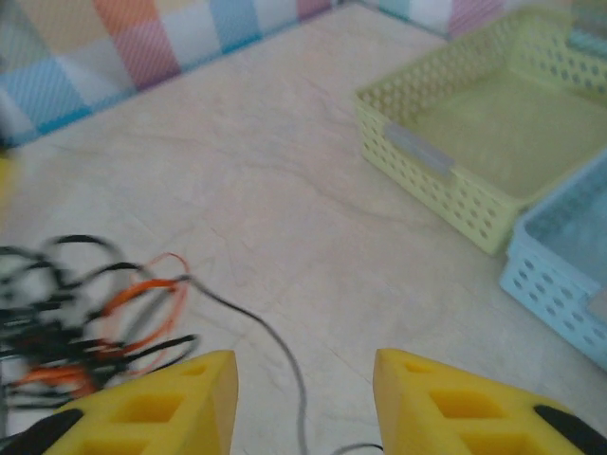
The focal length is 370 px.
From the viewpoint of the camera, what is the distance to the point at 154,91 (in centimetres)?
60.6

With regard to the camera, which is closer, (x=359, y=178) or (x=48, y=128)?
(x=359, y=178)

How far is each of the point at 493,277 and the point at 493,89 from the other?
290mm

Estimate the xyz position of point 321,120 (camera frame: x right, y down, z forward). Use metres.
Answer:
(0.031, -0.145, 0.501)

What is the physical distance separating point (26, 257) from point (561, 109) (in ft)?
2.141

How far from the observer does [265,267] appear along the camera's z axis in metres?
0.367

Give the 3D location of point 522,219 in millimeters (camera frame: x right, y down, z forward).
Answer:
(159, -7, 264)

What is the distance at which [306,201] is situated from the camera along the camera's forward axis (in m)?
0.415

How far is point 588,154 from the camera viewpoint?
0.397 metres

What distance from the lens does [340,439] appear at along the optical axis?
268 millimetres

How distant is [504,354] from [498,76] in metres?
0.390

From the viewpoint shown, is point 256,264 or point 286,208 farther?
point 286,208

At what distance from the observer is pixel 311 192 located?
42.2 centimetres

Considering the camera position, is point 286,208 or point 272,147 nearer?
point 286,208

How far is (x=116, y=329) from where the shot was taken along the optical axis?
13.61 inches

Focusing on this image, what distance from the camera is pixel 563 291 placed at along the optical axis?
0.840ft

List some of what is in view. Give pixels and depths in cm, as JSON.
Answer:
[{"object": "blue basket", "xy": [559, 284], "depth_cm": 25.7}, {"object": "blurred knot", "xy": [85, 322], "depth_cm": 35.4}, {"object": "green basket", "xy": [446, 190], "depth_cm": 34.0}]

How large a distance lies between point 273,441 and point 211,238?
20.8cm
